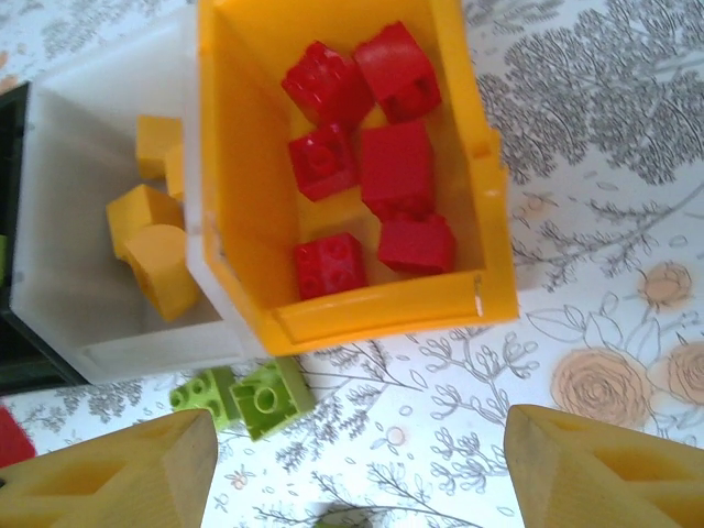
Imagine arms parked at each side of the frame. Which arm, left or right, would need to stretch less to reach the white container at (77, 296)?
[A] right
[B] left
[B] left

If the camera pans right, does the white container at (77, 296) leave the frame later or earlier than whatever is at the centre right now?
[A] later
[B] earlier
[B] earlier

